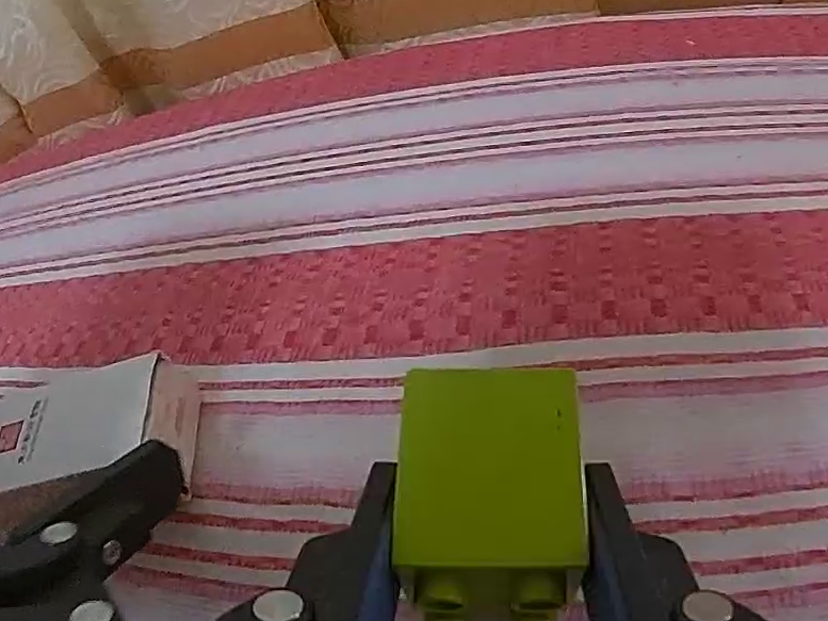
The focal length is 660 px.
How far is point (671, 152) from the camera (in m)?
0.230
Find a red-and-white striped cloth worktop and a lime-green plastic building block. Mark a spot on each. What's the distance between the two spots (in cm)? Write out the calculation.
Red-and-white striped cloth worktop: pixel (798, 262), depth ≈ 18.1 cm
Lime-green plastic building block: pixel (492, 470), depth ≈ 10.5 cm
Difference in the image plane ≈ 10.1 cm
Depth difference = 18.1 - 10.5 = 7.6 cm
Distance = √(difference in the image plane² + depth difference²) = √(10.1² + 7.6²) = 12.6 cm
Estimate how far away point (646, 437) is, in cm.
15.1
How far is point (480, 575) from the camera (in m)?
0.098
